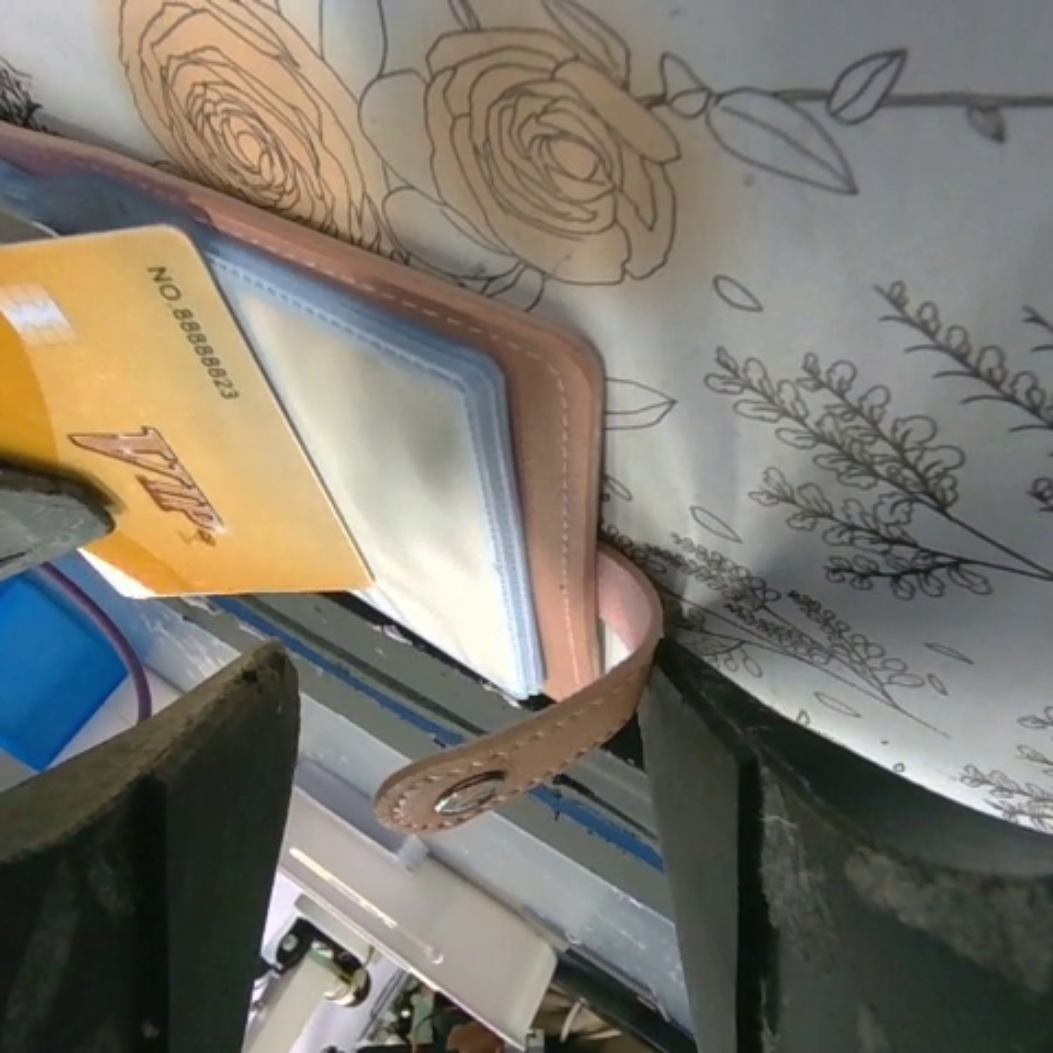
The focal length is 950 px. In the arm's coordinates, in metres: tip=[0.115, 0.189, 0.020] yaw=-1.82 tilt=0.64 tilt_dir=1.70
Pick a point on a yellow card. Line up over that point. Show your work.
Yellow card: at (66, 338)
Where the gripper would land: (496, 616)
Gap right in the image ≈ -0.064 m
Gap up in the image ≈ 0.037 m
Image right, in the arm's axes = (cos(yaw), sin(yaw)) = (cos(-1.82), sin(-1.82)) = (-0.247, -0.969)
Image up, in the arm's axes = (-sin(yaw), cos(yaw)) = (0.969, -0.247)
Move = gap right × image right + gap up × image up = -0.064 × (-0.247, -0.969) + 0.037 × (0.969, -0.247) = (0.052, 0.053) m
Goal = tip + move = (0.115, 0.189) + (0.052, 0.053) = (0.167, 0.242) m
Length of the move = √(0.052² + 0.053²) = 0.074 m
Already lined up (within 0.02 m)? 0.074 ≥ 0.02, so no
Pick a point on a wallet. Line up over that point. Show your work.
Wallet: at (422, 330)
Where the gripper would land: (496, 616)
Gap right in the image ≈ -0.013 m
Gap up in the image ≈ 0.056 m
Image right, in the arm's axes = (cos(yaw), sin(yaw)) = (cos(-1.82), sin(-1.82)) = (-0.247, -0.969)
Image up, in the arm's axes = (-sin(yaw), cos(yaw)) = (0.969, -0.247)
Move = gap right × image right + gap up × image up = -0.013 × (-0.247, -0.969) + 0.056 × (0.969, -0.247) = (0.057, -0.001) m
Goal = tip + move = (0.115, 0.189) + (0.057, -0.001) = (0.172, 0.188) m
Length of the move = √(0.057² + (-0.001)²) = 0.057 m
Already lined up (within 0.02 m)? 0.057 ≥ 0.02, so no
